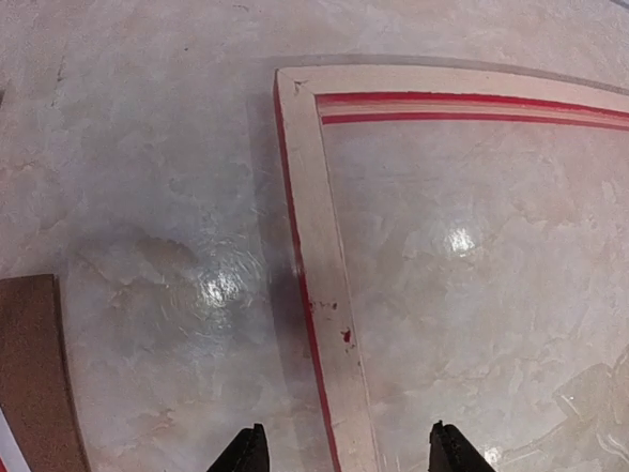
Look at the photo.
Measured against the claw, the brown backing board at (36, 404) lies left.
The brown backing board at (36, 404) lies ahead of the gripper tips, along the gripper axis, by 0.02 m.
